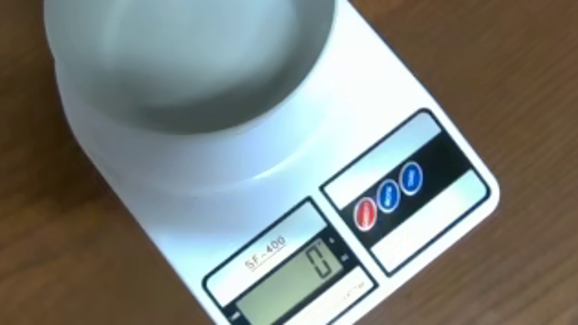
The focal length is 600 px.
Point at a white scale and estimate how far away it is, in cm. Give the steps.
Location: (297, 229)
Opposite edges: (152, 240), (392, 54)
Span in pixels = sqrt((392 - 152)^2 + (240 - 54)^2) = 304 px
True span: about 15.0 cm
Distance from the camera = focal length * true span / span in pixels = 600 * 15.0 / 304 = 29.6 cm
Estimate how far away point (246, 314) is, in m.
0.283
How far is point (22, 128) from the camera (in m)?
0.321
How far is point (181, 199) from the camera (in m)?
0.286
